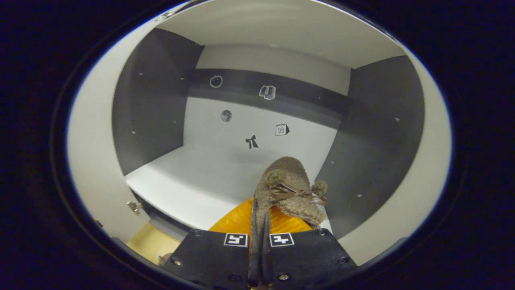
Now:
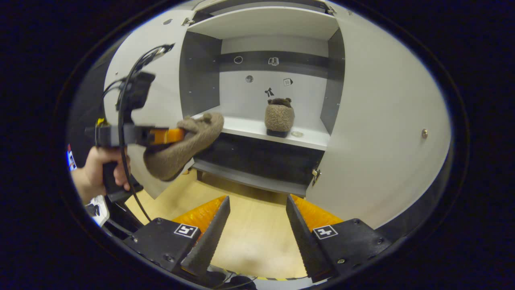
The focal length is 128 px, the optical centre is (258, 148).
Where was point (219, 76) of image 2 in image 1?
[185, 104]
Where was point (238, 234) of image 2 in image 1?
out of view
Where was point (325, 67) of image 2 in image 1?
[340, 112]
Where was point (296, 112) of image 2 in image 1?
hidden
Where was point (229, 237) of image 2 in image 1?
out of view
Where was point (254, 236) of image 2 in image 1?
out of view
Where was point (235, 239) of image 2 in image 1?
out of view
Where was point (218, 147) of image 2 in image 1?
hidden
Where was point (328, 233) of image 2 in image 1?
on the gripper
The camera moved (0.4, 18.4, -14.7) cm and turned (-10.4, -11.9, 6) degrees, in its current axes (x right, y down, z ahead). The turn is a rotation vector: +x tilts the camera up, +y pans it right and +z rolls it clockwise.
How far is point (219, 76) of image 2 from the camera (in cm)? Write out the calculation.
In image 1: (185, 104)
Lens distortion: too large to triangulate
Estimated depth ≈ 52.4 cm
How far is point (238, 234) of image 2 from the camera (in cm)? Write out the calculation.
In image 1: out of view, so can't triangulate
Estimated depth ≈ 33.6 cm
